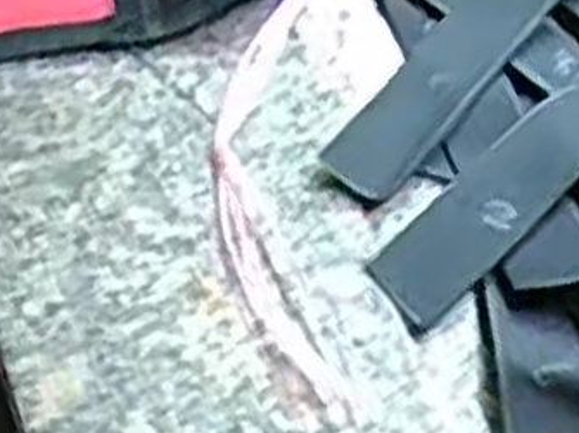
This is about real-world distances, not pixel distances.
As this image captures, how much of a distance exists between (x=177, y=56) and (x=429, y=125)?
0.077m

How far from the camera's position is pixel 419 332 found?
36.1cm

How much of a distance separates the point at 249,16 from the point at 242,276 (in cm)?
8.9

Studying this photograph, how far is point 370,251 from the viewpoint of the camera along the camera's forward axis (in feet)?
1.223

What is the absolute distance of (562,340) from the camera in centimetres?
35.4

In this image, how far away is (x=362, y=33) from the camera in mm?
416

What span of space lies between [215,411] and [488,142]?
11.5 centimetres

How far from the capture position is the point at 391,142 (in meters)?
0.387

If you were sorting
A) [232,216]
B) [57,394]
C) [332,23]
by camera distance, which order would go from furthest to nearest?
[332,23], [232,216], [57,394]

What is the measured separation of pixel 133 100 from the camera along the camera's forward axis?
1.270 feet

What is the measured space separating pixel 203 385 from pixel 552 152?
121mm

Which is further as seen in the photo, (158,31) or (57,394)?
(158,31)

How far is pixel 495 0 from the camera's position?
0.419m

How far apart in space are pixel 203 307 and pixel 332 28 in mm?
109

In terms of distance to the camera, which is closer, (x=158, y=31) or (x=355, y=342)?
(x=355, y=342)

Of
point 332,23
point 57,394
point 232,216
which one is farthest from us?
point 332,23

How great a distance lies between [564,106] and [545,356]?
0.081 m

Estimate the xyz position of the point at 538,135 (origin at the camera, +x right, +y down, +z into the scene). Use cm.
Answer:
(7.1, -2.3, 38.8)

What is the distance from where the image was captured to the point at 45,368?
33.9cm

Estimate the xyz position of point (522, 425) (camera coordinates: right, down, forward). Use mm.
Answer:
(59, 53, 348)

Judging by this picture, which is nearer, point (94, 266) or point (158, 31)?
point (94, 266)

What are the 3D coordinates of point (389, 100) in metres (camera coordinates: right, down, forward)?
(0.029, -0.034, 0.396)

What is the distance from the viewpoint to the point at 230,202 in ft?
1.221
